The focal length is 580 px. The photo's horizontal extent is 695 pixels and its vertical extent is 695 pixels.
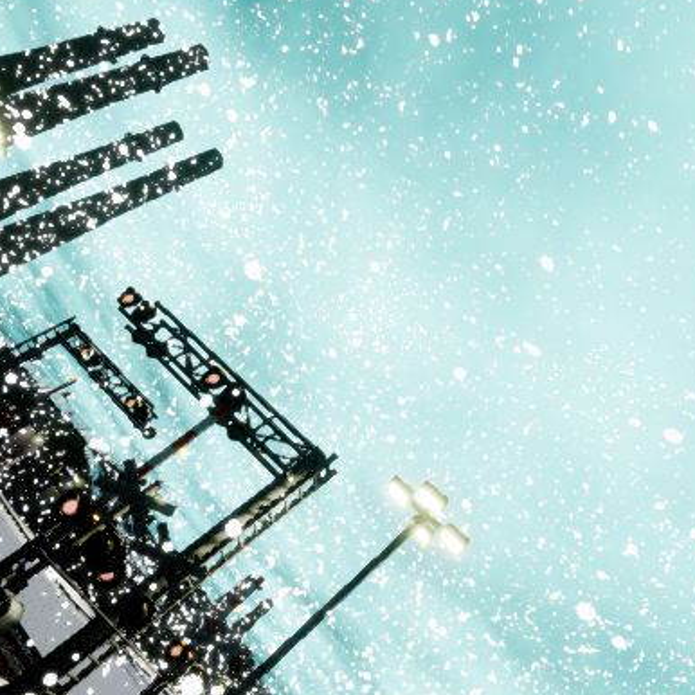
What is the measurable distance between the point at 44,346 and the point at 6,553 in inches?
449

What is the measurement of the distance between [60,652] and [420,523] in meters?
8.36

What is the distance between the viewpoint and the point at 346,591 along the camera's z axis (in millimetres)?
12613

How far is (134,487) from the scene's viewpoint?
1227 cm

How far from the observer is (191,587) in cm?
1261

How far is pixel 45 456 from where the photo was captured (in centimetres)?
5108

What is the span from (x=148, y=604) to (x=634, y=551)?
9.27 meters

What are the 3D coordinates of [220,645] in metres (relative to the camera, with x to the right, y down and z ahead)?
(-4.73, 11.16, 20.14)

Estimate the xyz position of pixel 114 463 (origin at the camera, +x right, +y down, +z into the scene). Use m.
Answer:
(-24.44, 12.61, 58.97)

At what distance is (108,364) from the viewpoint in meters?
29.0

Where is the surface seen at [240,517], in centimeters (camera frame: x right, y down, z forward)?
(-257, 415, 1329)

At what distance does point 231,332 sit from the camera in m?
11.2

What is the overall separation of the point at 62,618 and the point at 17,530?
13934 millimetres

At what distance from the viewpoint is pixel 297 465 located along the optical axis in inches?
564

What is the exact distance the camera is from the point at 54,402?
56623mm

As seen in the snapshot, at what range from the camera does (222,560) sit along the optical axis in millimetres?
13103
